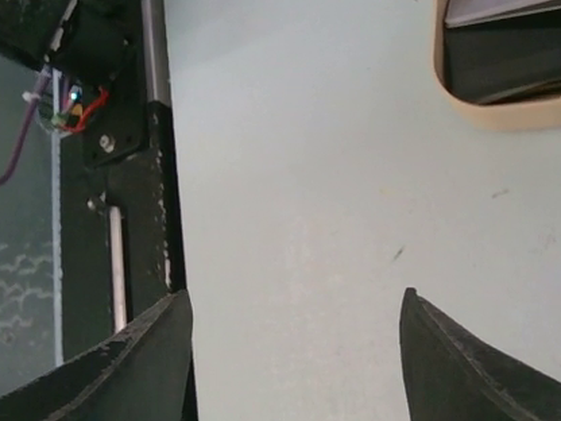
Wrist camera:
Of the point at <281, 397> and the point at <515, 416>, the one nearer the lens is the point at <515, 416>.
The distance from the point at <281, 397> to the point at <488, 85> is 23.4 cm.
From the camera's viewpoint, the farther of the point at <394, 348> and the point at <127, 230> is the point at <127, 230>.
